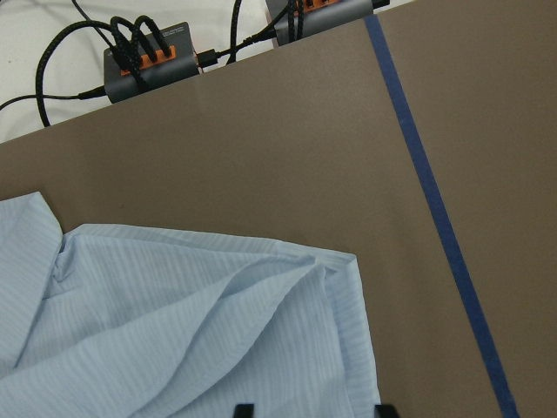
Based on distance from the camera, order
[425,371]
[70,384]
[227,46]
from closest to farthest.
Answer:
[425,371] → [70,384] → [227,46]

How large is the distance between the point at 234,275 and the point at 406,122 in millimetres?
161

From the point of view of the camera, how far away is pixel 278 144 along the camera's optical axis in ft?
0.958

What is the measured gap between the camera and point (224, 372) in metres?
0.270

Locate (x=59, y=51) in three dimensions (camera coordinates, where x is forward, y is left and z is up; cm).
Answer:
(44.3, 24.3, 17.2)

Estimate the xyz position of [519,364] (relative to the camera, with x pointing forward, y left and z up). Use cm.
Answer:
(25.2, -15.1, -9.9)

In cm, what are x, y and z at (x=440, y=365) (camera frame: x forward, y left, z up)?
(25.7, -10.3, -10.1)

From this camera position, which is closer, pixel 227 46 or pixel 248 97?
pixel 248 97

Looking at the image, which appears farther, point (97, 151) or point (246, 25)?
point (246, 25)

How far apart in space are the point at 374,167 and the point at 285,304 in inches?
4.44

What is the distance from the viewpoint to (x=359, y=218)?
27.7 cm

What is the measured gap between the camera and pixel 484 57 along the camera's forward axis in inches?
11.18

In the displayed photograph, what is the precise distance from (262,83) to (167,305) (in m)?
0.175

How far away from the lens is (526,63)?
0.280 meters

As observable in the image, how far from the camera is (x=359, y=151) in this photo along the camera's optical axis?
0.284 metres

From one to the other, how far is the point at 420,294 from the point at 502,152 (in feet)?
0.366

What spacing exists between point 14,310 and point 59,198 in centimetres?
8.7

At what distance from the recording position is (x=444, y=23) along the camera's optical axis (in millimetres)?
291

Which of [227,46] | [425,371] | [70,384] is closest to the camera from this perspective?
[425,371]

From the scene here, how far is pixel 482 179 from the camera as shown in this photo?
10.70 inches

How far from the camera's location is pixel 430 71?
0.941 ft

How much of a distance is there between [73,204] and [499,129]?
1.022 feet

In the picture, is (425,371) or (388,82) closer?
(425,371)
